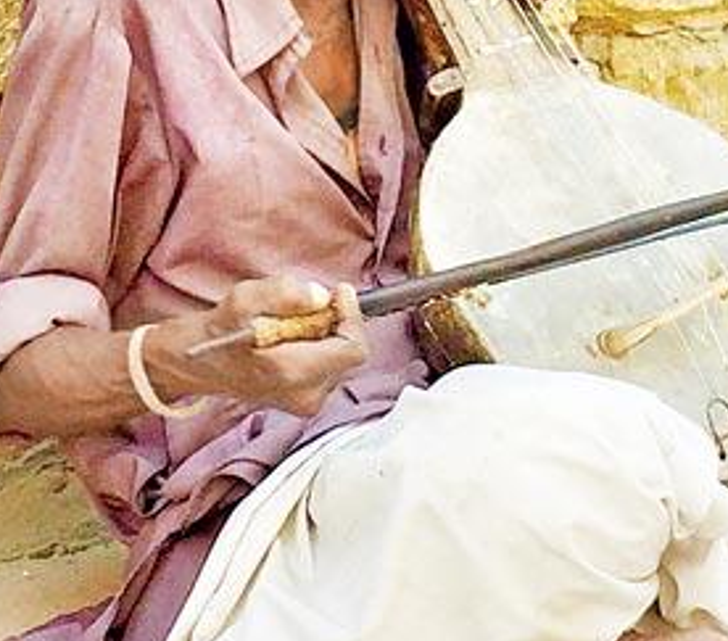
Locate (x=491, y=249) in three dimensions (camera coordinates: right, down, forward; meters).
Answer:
(0.15, -0.09, 3.19)

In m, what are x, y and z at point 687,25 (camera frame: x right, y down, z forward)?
(0.55, -0.51, 4.51)

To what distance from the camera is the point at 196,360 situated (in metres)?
2.79

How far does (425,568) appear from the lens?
9.12 feet

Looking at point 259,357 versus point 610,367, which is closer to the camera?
point 259,357

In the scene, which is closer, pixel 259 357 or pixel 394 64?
pixel 259 357

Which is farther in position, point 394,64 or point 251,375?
point 394,64

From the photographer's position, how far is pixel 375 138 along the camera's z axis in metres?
3.35

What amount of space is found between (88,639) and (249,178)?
1.96 feet

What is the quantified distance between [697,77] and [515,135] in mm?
1311

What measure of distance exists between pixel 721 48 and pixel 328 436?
1764mm

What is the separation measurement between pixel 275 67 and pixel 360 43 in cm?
19

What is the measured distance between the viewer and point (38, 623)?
11.4ft

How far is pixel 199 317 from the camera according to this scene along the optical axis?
2.82 m

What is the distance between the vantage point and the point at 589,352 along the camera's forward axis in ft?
10.5

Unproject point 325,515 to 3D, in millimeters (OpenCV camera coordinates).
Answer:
(-42, 215, 2916)

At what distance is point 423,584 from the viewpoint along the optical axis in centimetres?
278

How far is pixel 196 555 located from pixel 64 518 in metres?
0.71

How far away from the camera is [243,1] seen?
10.5ft

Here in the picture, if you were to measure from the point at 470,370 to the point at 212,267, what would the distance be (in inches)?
16.8

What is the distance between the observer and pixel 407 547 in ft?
9.11
